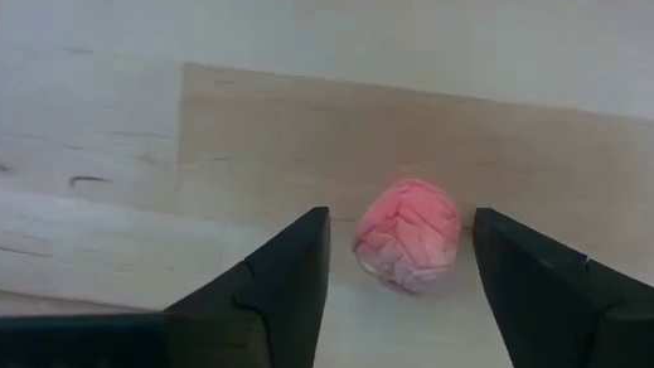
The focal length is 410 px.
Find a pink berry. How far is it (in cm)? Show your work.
Position in the image: (406, 236)
Opposite edges: (368, 208), (454, 259)
Apparent size = √((454 - 368)² + (259 - 208)²) = 100 px
Physical size ≈ 2.3 cm
Depth = focal length · physical size / apparent size = 410 · 2.3 / 100 = 9.4 cm
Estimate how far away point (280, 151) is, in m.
0.12
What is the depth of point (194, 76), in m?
0.12
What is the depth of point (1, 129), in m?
0.12
